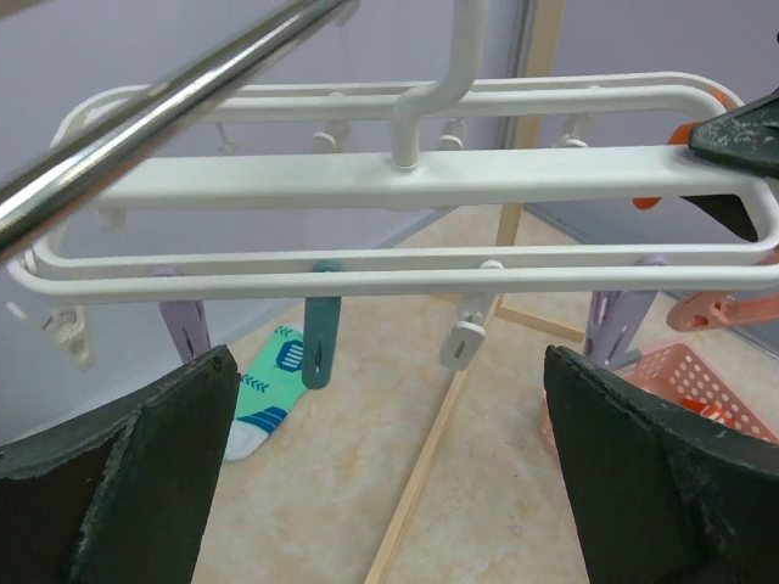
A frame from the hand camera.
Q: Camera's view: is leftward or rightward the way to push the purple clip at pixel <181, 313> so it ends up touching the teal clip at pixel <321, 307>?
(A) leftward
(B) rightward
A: (B) rightward
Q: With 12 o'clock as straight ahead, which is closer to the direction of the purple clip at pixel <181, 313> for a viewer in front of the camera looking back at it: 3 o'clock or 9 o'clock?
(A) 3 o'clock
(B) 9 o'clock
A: (A) 3 o'clock
